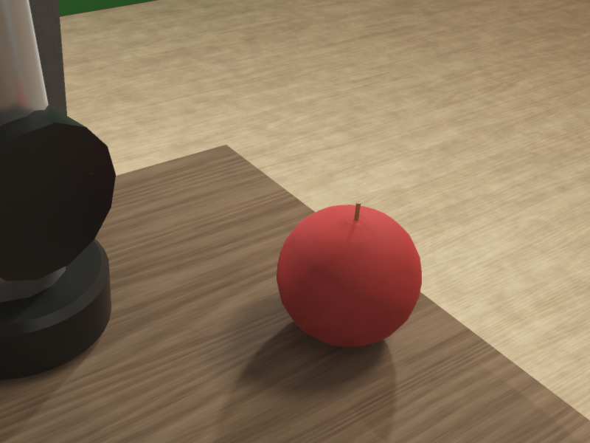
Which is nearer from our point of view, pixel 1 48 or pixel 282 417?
pixel 1 48

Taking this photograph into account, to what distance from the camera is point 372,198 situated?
218.2 cm

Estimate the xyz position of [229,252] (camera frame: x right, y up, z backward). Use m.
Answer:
(-0.040, -0.019, -0.541)

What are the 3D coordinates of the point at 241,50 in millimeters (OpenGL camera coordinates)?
(-176, 562, -2905)

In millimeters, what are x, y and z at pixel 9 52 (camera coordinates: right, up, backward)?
(-119, 71, -369)

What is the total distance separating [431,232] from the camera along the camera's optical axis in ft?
6.812

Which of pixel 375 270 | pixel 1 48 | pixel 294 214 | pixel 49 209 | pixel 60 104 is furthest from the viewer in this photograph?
pixel 60 104

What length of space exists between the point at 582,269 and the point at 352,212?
1659 mm

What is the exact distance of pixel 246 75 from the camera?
2.742 meters

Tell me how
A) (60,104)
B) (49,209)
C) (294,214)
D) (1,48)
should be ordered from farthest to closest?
(60,104)
(294,214)
(49,209)
(1,48)

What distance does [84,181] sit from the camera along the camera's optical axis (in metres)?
0.414

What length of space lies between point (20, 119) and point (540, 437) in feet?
0.940

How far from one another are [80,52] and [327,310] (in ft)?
8.286

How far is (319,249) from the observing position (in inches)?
17.29

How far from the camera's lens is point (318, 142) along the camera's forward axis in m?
2.410

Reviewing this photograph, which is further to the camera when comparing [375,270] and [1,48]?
[375,270]

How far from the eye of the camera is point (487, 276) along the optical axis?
1944mm

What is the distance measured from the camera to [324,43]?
3005 millimetres

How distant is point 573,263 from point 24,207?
178.6 cm

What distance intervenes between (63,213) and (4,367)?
8.3 cm

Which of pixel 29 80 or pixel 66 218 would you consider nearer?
pixel 29 80

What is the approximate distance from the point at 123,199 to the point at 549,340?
1.373 meters

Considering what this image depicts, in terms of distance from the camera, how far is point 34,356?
0.429 metres
